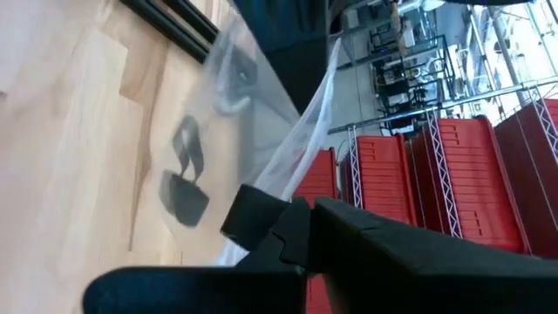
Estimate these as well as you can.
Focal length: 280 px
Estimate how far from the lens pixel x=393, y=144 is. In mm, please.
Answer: 1300 mm
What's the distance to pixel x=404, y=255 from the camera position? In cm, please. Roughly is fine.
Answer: 5 cm
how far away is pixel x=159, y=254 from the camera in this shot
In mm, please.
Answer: 337 mm
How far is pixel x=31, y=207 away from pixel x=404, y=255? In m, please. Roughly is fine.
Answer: 0.30 m
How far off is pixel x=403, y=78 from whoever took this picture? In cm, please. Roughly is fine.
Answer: 398 cm
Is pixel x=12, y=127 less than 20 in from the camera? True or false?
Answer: true
